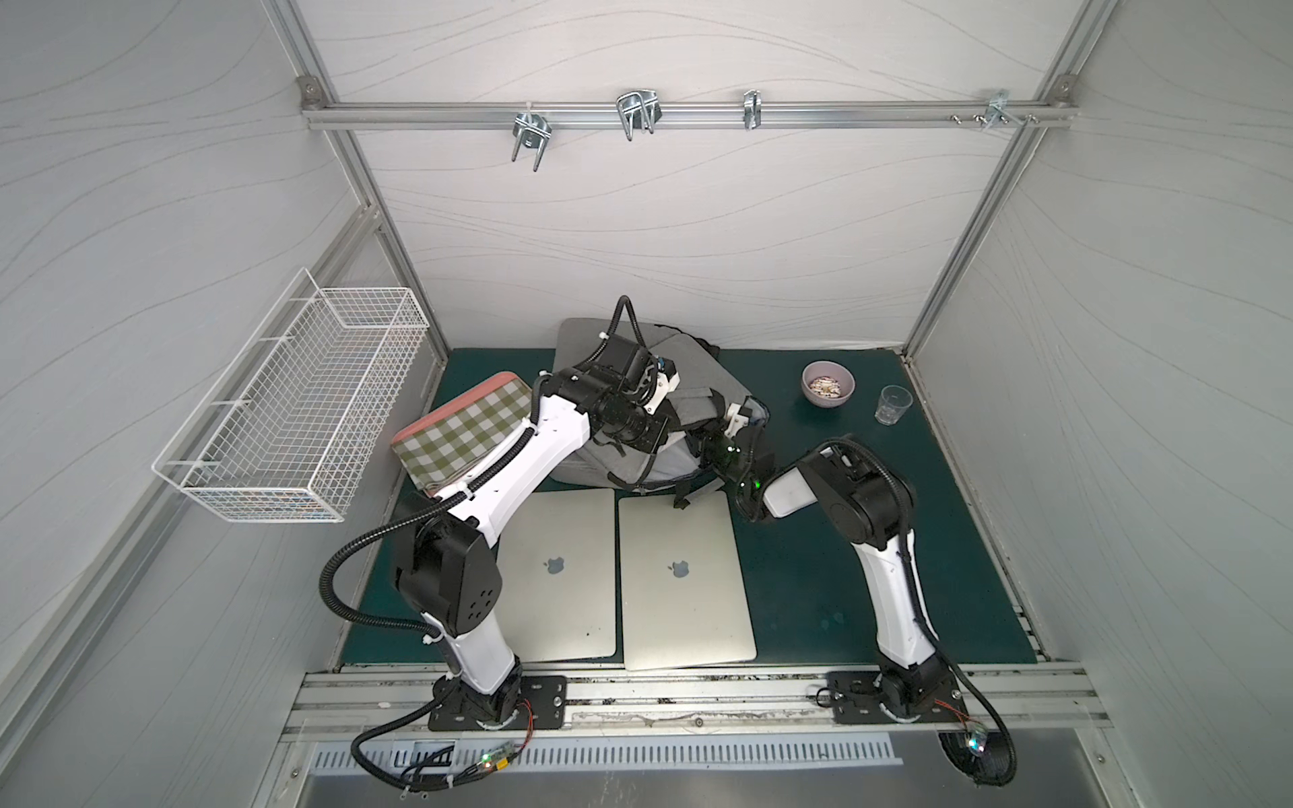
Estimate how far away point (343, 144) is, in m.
0.844
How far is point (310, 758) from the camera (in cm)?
71.1
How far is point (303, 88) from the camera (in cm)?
77.4
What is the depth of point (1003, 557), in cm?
95.4
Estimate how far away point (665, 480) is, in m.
0.921
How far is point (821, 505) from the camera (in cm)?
63.4
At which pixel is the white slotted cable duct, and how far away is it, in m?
(602, 755), 0.718 m
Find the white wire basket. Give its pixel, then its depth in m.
(289, 429), 0.697 m
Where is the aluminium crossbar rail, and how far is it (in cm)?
(311, 116), 78.3 cm
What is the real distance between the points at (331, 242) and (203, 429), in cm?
40.2
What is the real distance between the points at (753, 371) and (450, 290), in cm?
71.2
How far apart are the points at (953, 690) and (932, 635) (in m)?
0.204
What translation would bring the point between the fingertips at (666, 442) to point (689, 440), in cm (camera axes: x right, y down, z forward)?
4.6, 0.8, 12.3
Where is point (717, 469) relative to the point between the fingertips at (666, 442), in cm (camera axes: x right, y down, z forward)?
9.6, 5.9, 8.0
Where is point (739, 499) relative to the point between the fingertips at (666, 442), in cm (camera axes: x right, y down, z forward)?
12.8, 10.3, 2.4
